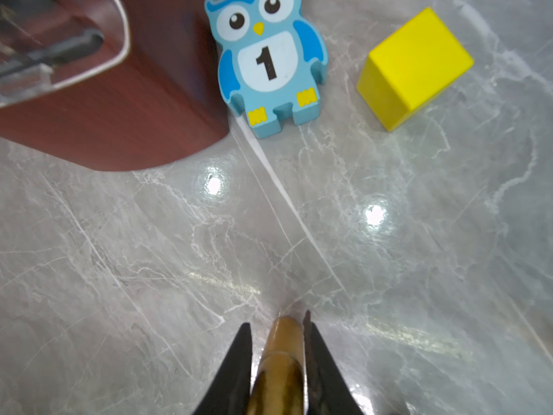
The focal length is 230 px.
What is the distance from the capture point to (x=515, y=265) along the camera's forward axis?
0.371 ft

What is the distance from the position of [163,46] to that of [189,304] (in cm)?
12.0

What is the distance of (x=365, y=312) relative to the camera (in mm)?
123

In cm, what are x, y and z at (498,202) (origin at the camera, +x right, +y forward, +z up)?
(11.0, 11.4, 0.2)

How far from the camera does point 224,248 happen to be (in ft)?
0.44

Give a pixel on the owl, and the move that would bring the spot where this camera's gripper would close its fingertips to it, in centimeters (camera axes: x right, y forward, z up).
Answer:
(269, 65), offset (-0.5, 1.6, 11.3)

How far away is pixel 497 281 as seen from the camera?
0.11m

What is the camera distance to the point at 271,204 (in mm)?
131

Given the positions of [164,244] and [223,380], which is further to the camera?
[164,244]

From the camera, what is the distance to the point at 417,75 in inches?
3.65

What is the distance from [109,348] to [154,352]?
30 mm

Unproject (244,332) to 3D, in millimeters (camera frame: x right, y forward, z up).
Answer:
(-12, 87, -43)

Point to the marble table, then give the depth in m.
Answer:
[96, 251], 0.146 m

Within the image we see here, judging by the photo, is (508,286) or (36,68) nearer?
(36,68)

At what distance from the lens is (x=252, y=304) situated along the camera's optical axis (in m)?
0.13

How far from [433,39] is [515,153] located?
7.0cm

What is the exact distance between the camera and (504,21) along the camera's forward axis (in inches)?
4.50

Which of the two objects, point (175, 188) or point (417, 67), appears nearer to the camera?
point (417, 67)

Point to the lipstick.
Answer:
[280, 344]

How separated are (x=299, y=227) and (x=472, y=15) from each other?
0.14 m

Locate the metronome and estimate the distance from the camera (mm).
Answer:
(114, 118), 93 mm
